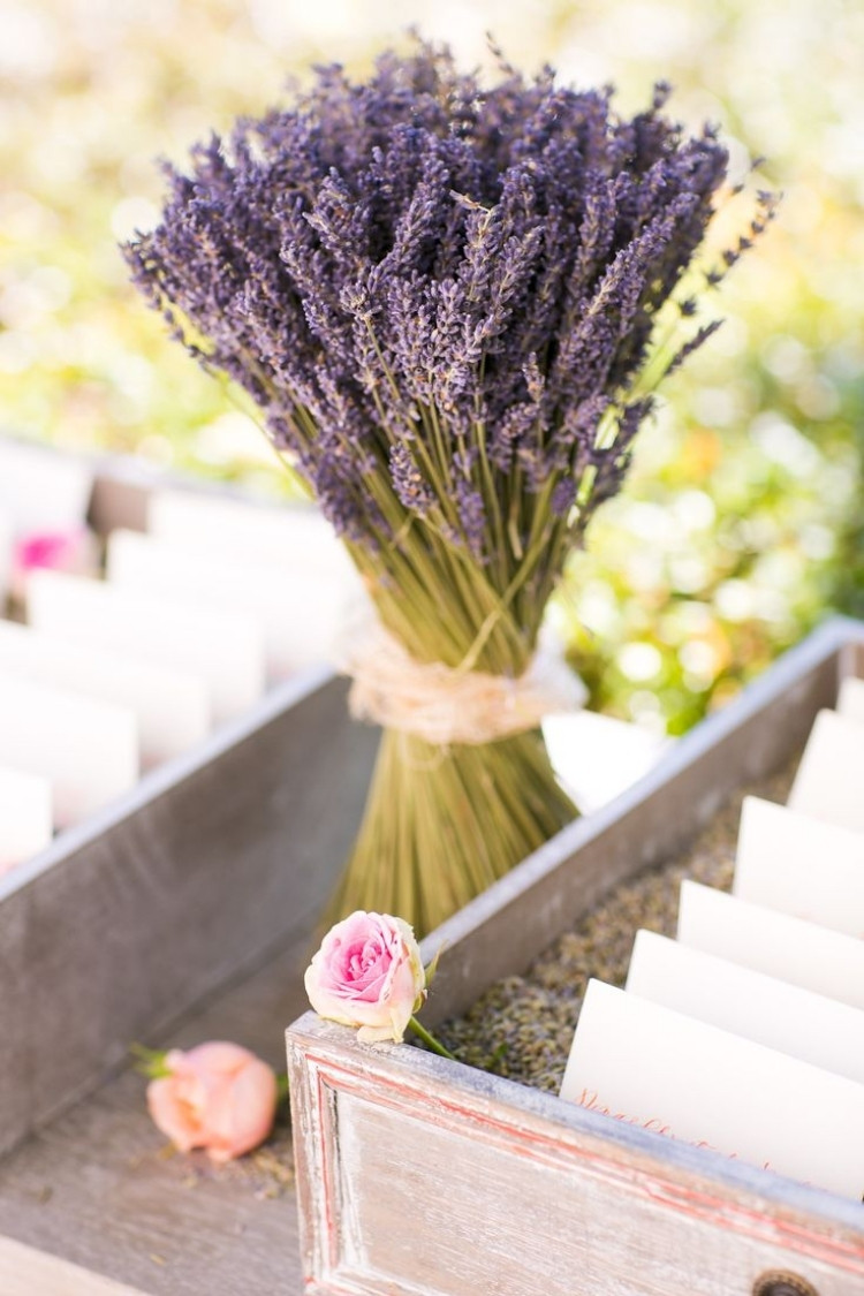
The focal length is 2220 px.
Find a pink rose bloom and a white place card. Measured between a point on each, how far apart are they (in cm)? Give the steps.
Pink rose bloom: at (214, 1099), depth ≈ 77.8 cm
White place card: at (157, 634), depth ≈ 90.9 cm
Offset in the image plane ≈ 16.8 cm
Depth offset = 90.9 - 77.8 = 13.1 cm
Straight-line distance = sqrt(offset in the image plane^2 + depth offset^2) = sqrt(16.8^2 + 13.1^2) = 21.3 cm
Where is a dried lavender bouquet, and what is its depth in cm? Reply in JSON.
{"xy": [444, 400], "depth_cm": 69.4}
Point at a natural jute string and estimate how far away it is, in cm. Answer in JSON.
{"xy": [451, 691], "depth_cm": 81.2}
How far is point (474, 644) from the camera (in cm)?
79.8
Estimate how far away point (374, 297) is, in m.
0.692
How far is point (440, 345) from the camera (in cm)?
67.7
